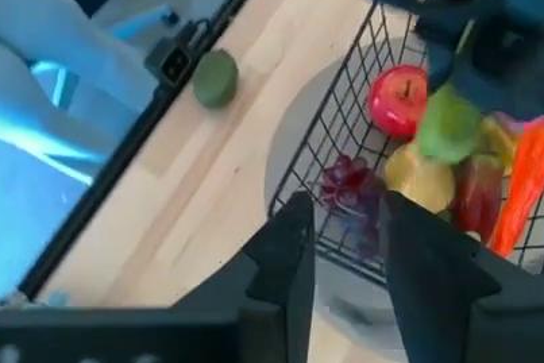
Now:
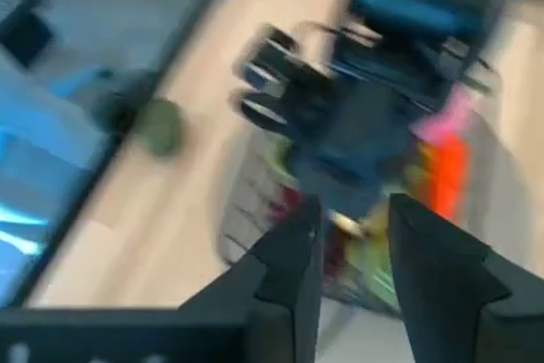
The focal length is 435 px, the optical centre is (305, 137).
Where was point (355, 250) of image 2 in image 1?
hidden
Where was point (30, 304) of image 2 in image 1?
[80, 241]
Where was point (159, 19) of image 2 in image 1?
out of view
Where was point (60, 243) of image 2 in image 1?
[111, 186]
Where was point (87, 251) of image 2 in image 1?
[135, 197]
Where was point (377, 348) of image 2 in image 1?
hidden
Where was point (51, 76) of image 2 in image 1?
[119, 17]
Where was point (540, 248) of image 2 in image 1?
out of view
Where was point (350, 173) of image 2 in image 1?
moved
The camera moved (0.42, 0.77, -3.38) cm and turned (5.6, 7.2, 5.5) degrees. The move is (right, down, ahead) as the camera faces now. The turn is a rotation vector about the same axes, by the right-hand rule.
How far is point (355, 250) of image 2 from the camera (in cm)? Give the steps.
Match in image 1: hidden, so can't triangulate
Depth by eye ≈ 46.1 cm
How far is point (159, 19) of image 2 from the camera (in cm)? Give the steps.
Match in image 1: out of view, so can't triangulate
Depth by eye ≈ 179.9 cm
